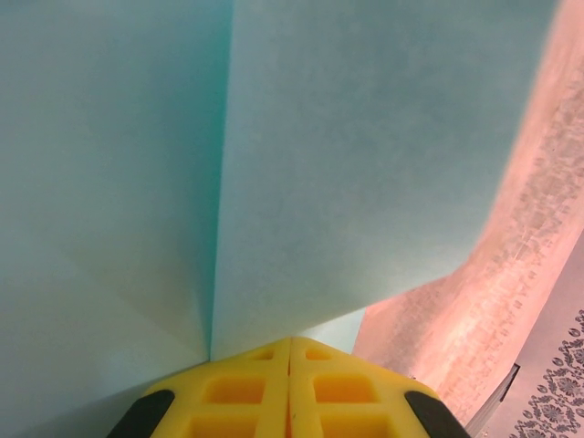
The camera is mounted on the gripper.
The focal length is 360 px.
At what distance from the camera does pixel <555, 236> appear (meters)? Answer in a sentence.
Pixel <555, 236> lies at roughly 0.333 m from the camera.
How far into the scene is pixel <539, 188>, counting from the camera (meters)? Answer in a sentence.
Pixel <539, 188> is at a depth of 0.216 m.
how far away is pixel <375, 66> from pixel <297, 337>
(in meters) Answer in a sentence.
Going straight from pixel <297, 337> to pixel <375, 66> covers 0.066 m.
